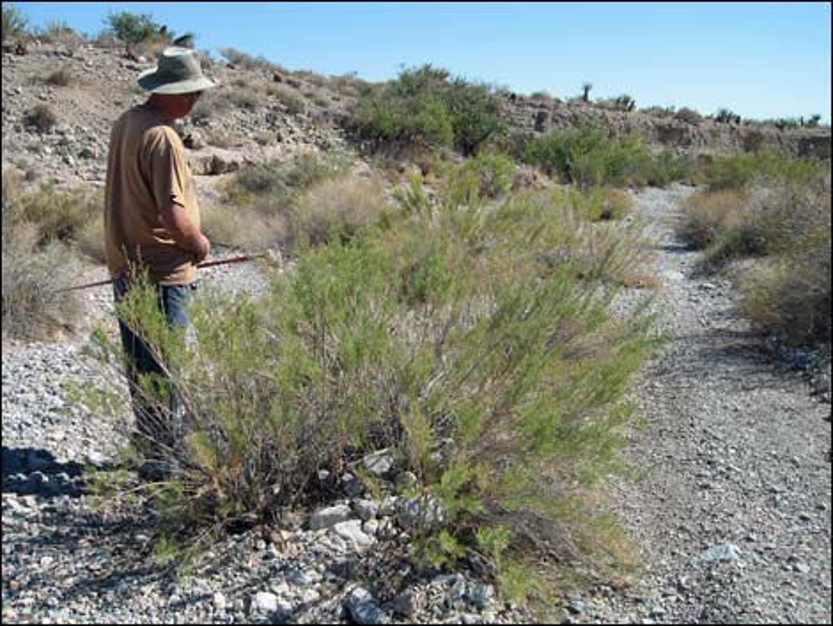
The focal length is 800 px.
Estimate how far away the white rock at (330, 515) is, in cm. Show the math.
Edge pixels: (309, 522), (352, 511)
Actual span ≈ 19.2 cm
Apparent span = sqrt((352 - 309)^2 + (522 - 511)^2) = 44 px
Depth = focal length * actual span / apparent span = 800 * 19.2 / 44 = 349.1 cm
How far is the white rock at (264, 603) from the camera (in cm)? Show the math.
Edge pixels: (250, 602), (277, 602)
Actual span ≈ 9.9 cm
Apparent span = 277 - 250 = 27 px
Depth = focal length * actual span / apparent span = 800 * 9.9 / 27 = 293.3 cm
